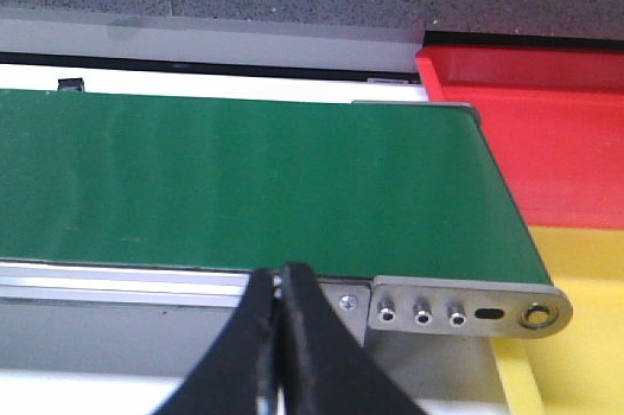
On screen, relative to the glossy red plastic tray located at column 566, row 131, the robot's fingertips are lower.
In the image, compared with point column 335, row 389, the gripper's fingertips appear higher.
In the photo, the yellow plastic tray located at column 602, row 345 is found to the right of the gripper.
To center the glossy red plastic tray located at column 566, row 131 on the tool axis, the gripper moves 227 mm right and 79 mm down.
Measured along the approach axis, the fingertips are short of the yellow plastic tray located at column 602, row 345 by 148 mm.
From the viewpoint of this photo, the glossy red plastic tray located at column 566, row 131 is 475 mm away.
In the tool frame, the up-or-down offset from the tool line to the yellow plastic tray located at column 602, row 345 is 125 mm down.
